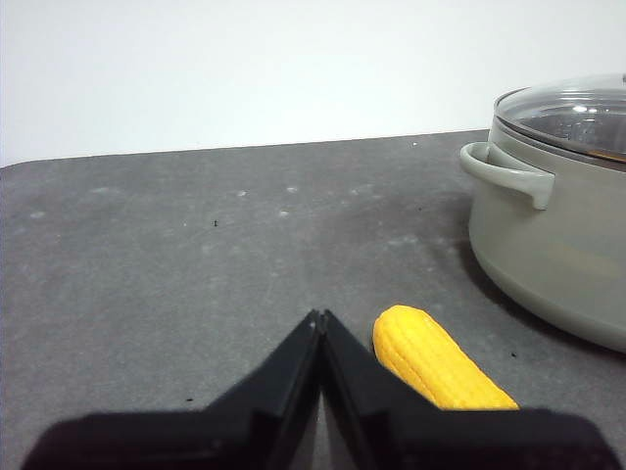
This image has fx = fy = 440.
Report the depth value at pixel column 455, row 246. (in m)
0.438 metres
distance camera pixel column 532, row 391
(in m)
0.280 metres
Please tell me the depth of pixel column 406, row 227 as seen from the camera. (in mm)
474 millimetres
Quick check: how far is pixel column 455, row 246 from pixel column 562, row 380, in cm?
17.4 centimetres
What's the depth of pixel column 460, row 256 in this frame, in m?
0.423 metres
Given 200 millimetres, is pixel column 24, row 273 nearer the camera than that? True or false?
False
